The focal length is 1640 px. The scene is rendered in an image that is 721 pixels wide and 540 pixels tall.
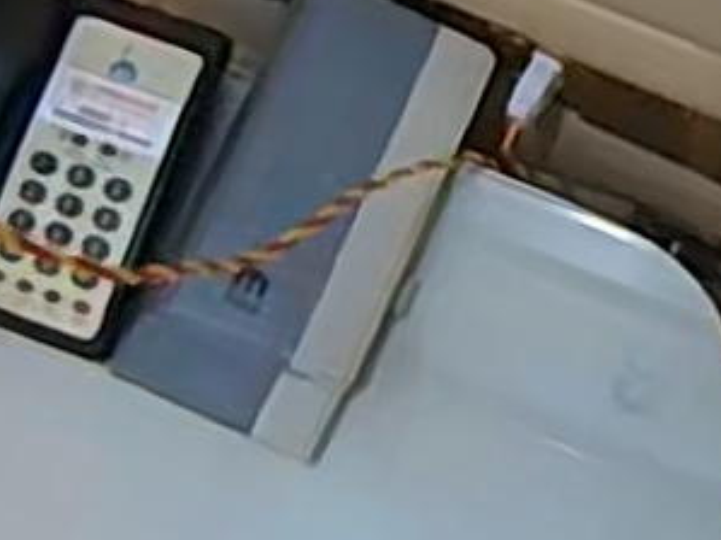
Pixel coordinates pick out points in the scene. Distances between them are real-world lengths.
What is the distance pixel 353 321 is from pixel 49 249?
0.603ft

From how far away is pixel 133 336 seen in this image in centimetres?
98.9

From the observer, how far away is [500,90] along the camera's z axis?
101.1 centimetres

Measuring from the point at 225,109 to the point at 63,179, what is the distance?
4.20 inches

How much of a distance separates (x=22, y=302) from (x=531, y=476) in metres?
0.317

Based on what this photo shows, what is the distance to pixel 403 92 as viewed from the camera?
1.011 meters

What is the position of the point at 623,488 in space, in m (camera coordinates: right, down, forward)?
(0.155, 0.129, 0.956)

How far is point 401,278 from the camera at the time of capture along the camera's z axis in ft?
3.270

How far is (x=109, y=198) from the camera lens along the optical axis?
997mm

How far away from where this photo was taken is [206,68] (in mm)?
1016

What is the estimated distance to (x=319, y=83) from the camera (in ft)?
3.331

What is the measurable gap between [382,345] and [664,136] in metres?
0.216

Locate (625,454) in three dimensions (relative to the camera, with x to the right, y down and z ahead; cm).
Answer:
(15.7, 11.0, 96.0)

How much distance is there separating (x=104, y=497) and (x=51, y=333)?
103 mm

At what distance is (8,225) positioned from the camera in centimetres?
101.6

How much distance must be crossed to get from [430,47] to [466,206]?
3.93 inches

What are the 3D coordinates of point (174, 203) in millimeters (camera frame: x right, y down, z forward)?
(-111, -40, 1027)

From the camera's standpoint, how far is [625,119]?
1.009m
